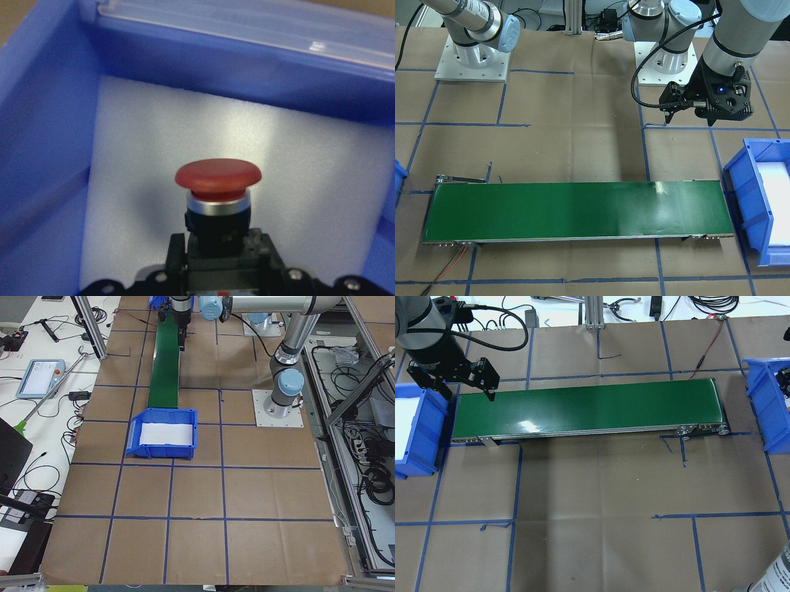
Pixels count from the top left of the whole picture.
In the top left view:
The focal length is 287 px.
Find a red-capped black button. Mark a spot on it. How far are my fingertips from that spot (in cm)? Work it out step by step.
Where the fingertips would meet: at (219, 251), depth ≈ 16.0 cm
Red-capped black button: at (218, 176), depth ≈ 13.1 cm
Ahead = object depth − fingertip depth = 13.1 − 16.0 = -2.9 cm
Right of the fingertips ≈ -0.3 cm
Down from the fingertips ≈ -4.5 cm
Distance = √(ahead² + right² + down²) = √((-2.9)² + (-0.3)² + (-4.5)²) = 5.4 cm
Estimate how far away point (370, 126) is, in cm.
16.9
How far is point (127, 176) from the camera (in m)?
0.176
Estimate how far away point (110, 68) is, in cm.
15.6
